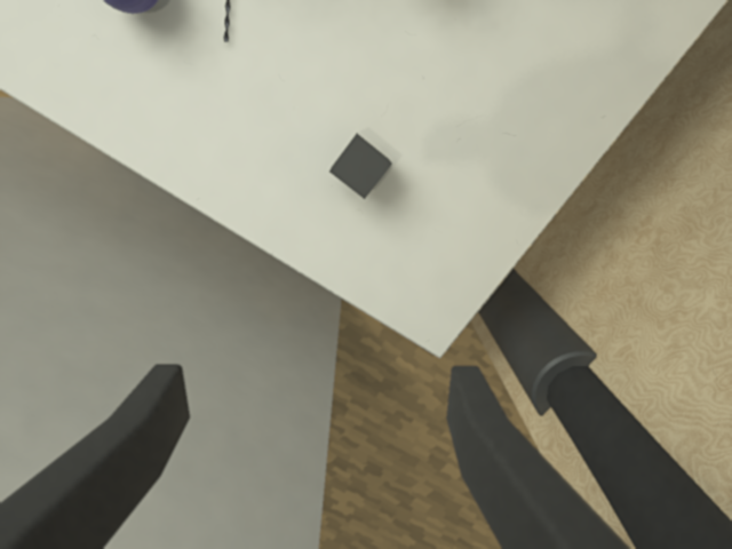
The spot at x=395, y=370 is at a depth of 1.327 m.
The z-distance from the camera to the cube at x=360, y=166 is 0.394 m.
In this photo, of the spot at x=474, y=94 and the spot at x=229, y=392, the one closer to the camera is the spot at x=474, y=94.
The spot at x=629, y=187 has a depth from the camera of 0.586 m.
